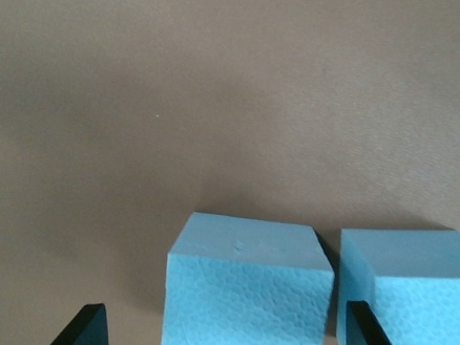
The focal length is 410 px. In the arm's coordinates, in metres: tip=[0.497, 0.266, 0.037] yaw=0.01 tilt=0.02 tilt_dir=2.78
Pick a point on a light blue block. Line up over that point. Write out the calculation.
Light blue block: at (249, 281)
Going straight down, the gripper lands at: (226, 309)
Error right in the picture ~ 0.010 m
Error up in the picture ~ 0.020 m
Picture right, in the arm's axes = (cos(yaw), sin(yaw)) = (cos(0.01), sin(0.01)) = (1.000, 0.010)
Picture up, in the arm's axes = (-sin(yaw), cos(yaw)) = (-0.010, 1.000)
Move = error right * picture right + error up * picture up = 0.010 * (1.000, 0.010) + 0.020 * (-0.010, 1.000) = (0.010, 0.020) m
New position = tip + move = (0.497, 0.266) + (0.010, 0.020) = (0.507, 0.286) m
Distance to move = sqrt(0.010**2 + 0.020**2) = 0.022 m
Lined up before the move (within 0.02 m)? 0.022 >= 0.02, so no
